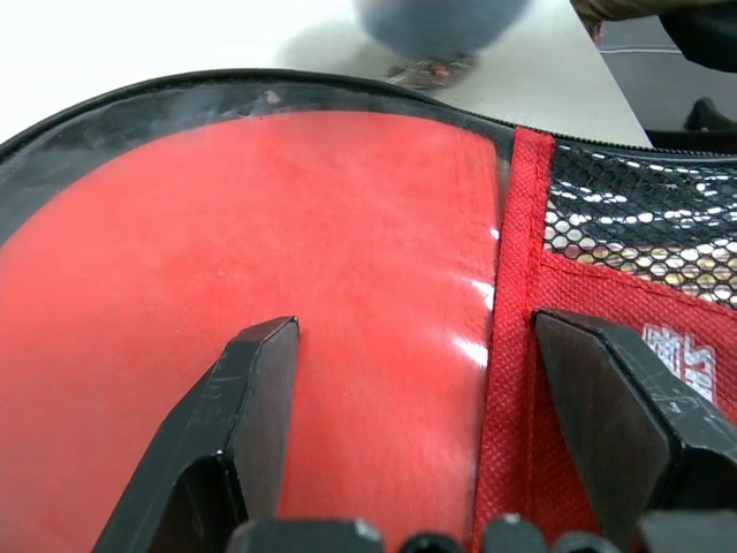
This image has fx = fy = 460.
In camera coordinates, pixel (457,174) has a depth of 13.1 cm.
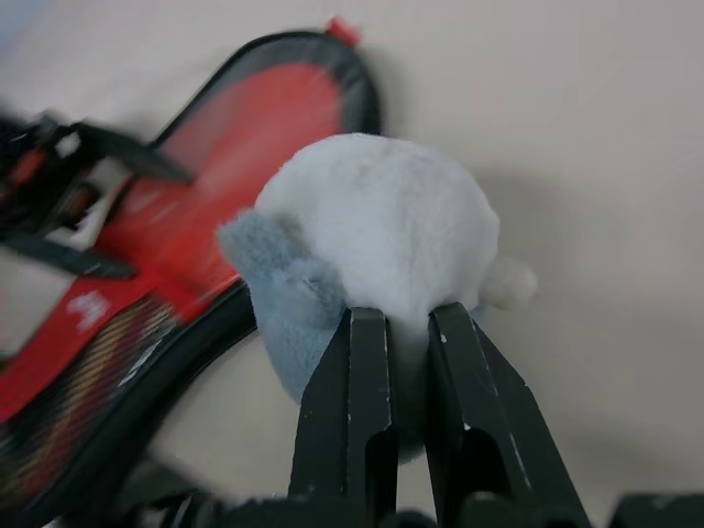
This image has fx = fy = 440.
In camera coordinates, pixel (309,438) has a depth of 6.1 cm.
